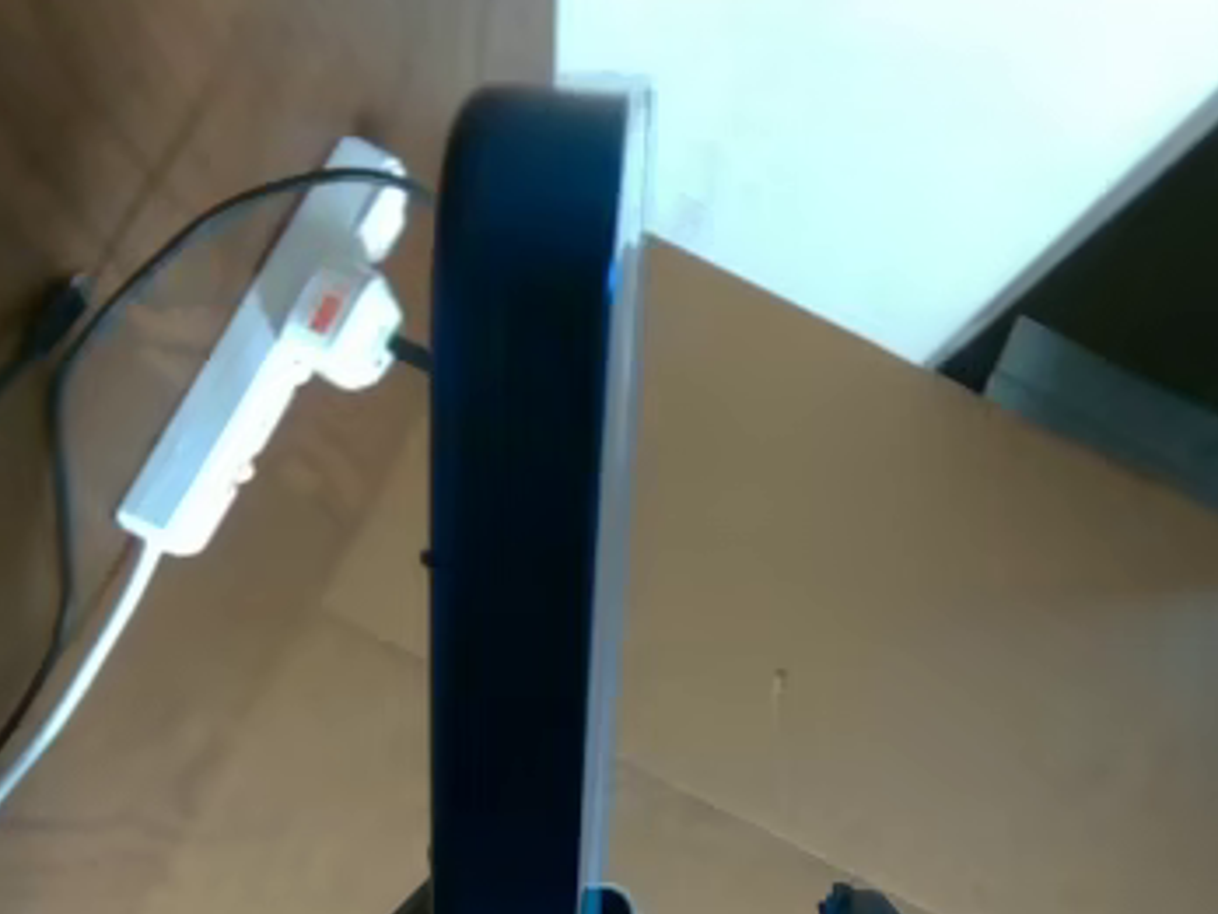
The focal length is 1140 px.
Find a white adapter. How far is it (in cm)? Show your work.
Location: (320, 313)
Opposite edges: (182, 555), (399, 190)
Span in pixels = √((399 − 182)² + (555 − 190)²) = 425 px
Actual span ≈ 19.8 cm
Distance = focal length × actual span ÷ span in pixels = 1140 × 19.8 ÷ 425 = 53.1 cm
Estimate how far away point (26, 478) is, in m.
0.413
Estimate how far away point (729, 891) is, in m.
0.933
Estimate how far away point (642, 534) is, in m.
0.969
